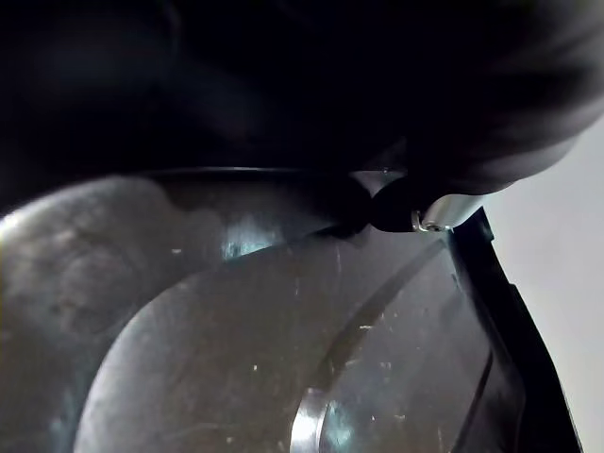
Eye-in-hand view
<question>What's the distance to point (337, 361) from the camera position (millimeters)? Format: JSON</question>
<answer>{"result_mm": 95}</answer>
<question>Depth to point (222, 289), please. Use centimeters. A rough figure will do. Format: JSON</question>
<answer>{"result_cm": 8}</answer>
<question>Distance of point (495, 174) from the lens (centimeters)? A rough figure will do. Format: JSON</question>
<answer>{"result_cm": 7}</answer>
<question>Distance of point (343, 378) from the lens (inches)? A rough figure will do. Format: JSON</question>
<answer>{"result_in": 4}</answer>
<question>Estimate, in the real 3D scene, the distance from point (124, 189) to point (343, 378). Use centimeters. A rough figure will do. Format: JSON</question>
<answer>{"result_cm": 9}</answer>
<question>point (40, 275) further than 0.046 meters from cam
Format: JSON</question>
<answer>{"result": true}</answer>
